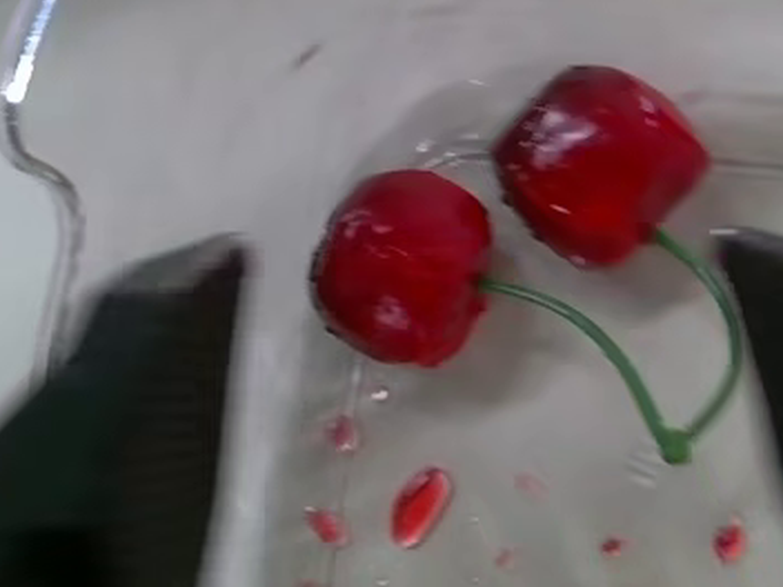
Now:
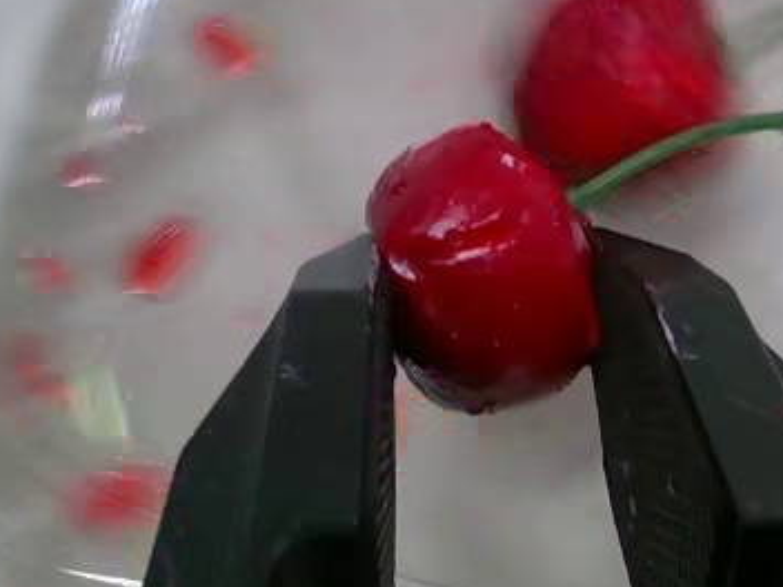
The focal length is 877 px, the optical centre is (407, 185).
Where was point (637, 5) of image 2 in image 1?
moved
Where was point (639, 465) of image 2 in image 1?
on the gripper
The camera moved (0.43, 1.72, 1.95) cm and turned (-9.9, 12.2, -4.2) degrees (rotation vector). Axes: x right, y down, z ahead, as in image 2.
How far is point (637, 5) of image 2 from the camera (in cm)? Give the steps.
In image 1: it moved, so can't triangulate
Depth by eye ≈ 10.4 cm
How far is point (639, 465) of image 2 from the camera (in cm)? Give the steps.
In image 1: it moves with the camera, so can't triangulate
Depth by eye ≈ 7.5 cm
